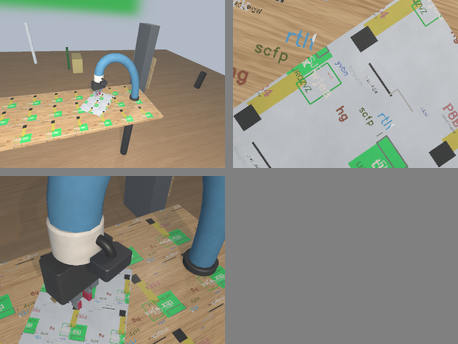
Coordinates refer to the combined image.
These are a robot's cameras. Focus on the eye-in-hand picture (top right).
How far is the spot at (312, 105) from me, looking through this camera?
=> 9.1 in
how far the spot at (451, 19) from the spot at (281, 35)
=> 5.1 in
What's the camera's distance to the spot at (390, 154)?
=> 9.0 in
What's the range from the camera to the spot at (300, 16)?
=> 9.1 in
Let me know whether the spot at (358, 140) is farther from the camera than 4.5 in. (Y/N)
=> Y
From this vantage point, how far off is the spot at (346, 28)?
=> 9.1 in
